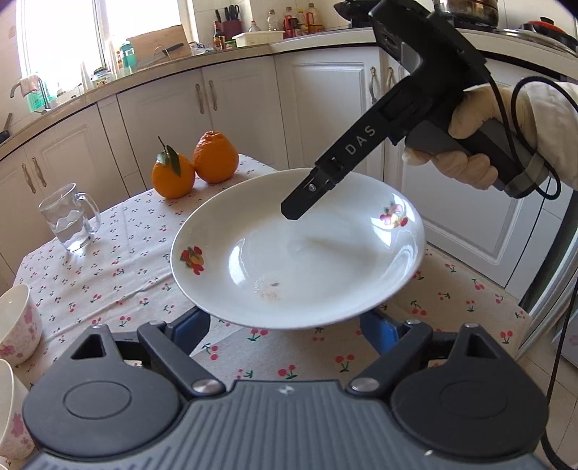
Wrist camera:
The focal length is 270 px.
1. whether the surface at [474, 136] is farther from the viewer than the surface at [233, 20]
no
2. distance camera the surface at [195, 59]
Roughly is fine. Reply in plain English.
In camera coordinates, the surface at [195, 59] has a depth of 873 millimetres.
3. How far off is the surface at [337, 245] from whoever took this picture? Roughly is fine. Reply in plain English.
The surface at [337, 245] is at a depth of 193 millimetres.
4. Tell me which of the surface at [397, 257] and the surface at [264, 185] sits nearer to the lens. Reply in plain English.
Of the surface at [397, 257] and the surface at [264, 185], the shallower in depth is the surface at [397, 257].
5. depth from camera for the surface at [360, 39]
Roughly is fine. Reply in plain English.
The distance from the camera to the surface at [360, 39] is 653 millimetres.
